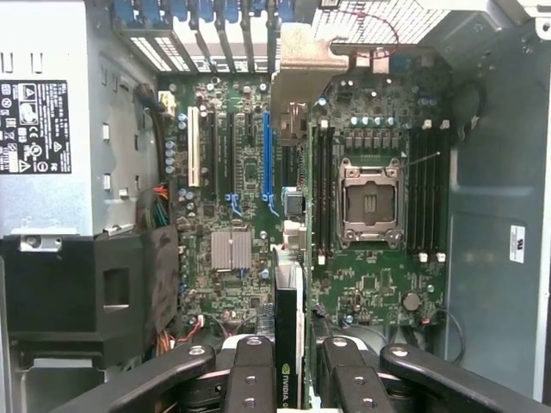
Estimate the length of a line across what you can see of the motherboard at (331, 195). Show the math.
Actual span ≈ 31.2 cm
Edges: (172, 208), (447, 186)
Span in the image = sqrt((447 - 172)^2 + (208 - 186)^2) = 276 px
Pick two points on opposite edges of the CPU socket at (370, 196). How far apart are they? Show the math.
Actual span ≈ 8.5 cm
Edges: (370, 166), (370, 241)
Span in the image = 241 - 166 = 75 px
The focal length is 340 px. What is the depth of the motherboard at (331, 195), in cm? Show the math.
Depth = focal length * actual span / span in the image = 340 * 31.2 / 276 = 38.4 cm
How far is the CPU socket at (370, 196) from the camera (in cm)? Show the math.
Depth = focal length * actual span / span in the image = 340 * 8.5 / 75 = 38.5 cm
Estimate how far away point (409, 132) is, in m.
0.381
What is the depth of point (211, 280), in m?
0.388
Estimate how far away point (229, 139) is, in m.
0.378
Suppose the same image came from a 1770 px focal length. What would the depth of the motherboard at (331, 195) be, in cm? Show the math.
Depth = focal length * actual span / span in the image = 1770 * 31.2 / 276 = 200.1 cm
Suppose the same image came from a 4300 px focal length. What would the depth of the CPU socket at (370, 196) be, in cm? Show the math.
Depth = focal length * actual span / span in the image = 4300 * 8.5 / 75 = 487.3 cm
